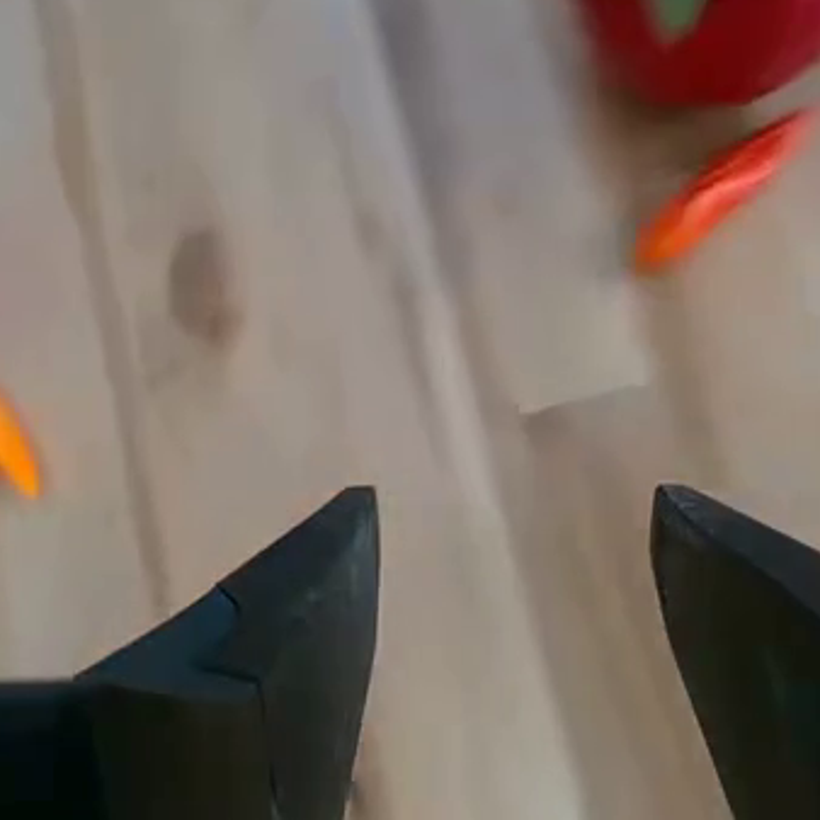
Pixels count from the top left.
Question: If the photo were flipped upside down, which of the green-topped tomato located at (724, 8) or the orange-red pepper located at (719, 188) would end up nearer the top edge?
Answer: the orange-red pepper

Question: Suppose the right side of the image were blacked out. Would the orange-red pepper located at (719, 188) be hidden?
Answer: yes

